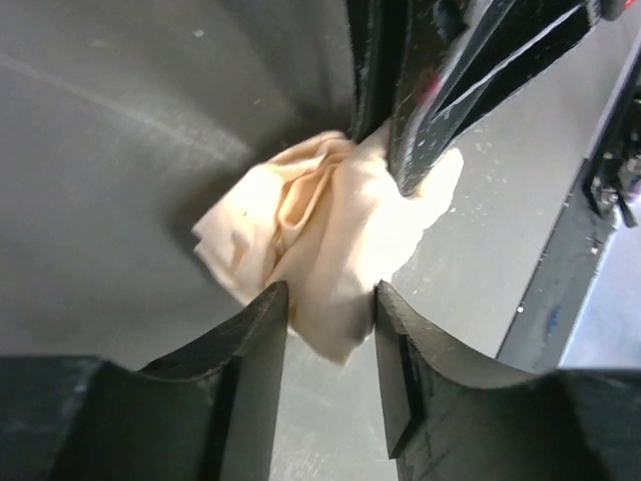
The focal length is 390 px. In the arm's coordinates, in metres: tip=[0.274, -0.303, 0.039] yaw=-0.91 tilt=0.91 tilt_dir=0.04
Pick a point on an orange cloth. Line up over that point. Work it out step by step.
Orange cloth: pixel (316, 219)
Where the gripper would land: (328, 291)
Offset right in the picture ≈ -0.004 m
Offset up in the picture ≈ 0.028 m
Picture right, in the arm's axes = (cos(yaw), sin(yaw)) = (cos(-0.91), sin(-0.91)) = (0.614, -0.790)
Picture up, in the arm's axes = (-sin(yaw), cos(yaw)) = (0.790, 0.614)
Move = offset right * picture right + offset up * picture up = -0.004 * (0.614, -0.790) + 0.028 * (0.790, 0.614) = (0.020, 0.020) m
Target = tip + move = (0.274, -0.303) + (0.020, 0.020) = (0.294, -0.283) m
Length of the move = sqrt(0.020^2 + 0.020^2) = 0.028 m
Lined up to begin with (within 0.02 m)? 0.028 >= 0.02, so no
